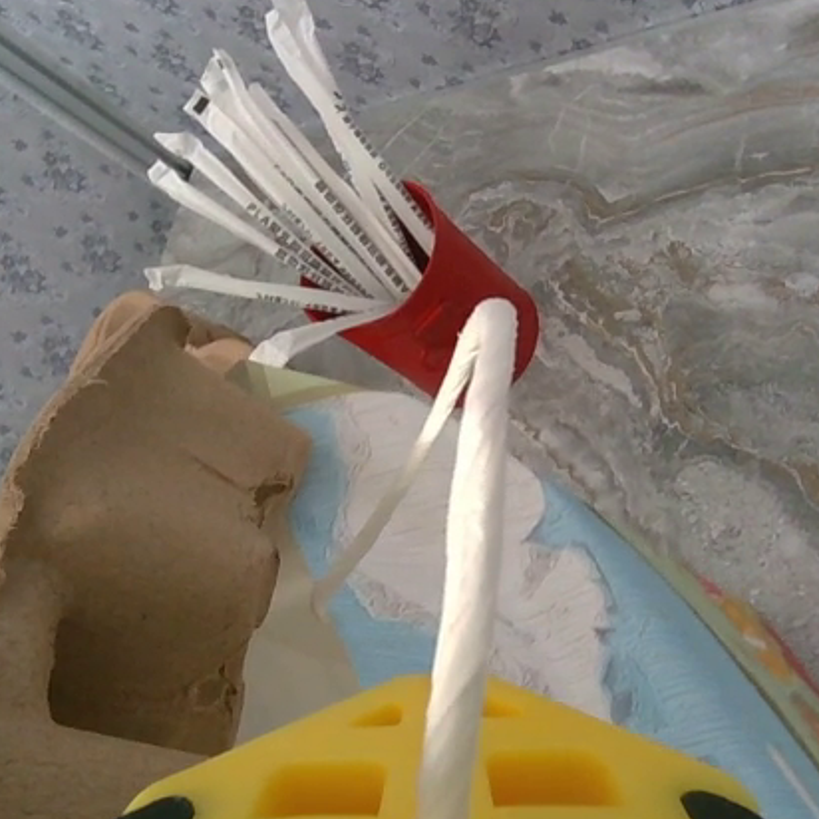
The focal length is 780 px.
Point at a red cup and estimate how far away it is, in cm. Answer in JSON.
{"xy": [412, 340], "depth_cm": 41.5}
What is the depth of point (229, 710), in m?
0.160
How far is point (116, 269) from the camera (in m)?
0.826
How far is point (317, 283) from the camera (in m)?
0.472
